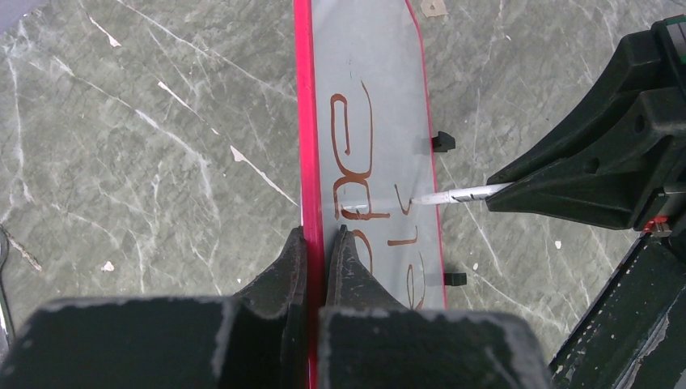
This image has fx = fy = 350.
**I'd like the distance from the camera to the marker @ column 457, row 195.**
25.1 cm

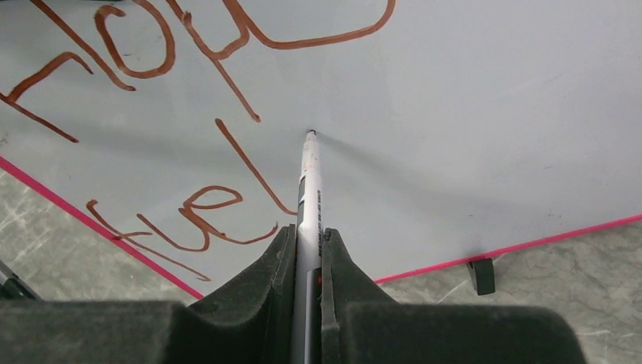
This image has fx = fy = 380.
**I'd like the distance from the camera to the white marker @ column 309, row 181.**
15.7 cm

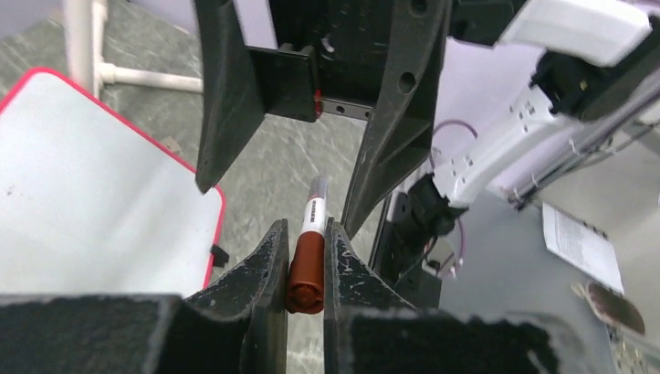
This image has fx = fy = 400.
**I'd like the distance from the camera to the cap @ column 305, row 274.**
11.3 cm

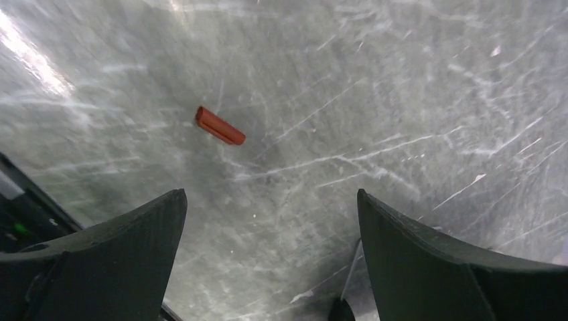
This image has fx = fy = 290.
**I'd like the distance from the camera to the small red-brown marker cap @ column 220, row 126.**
22.0 cm

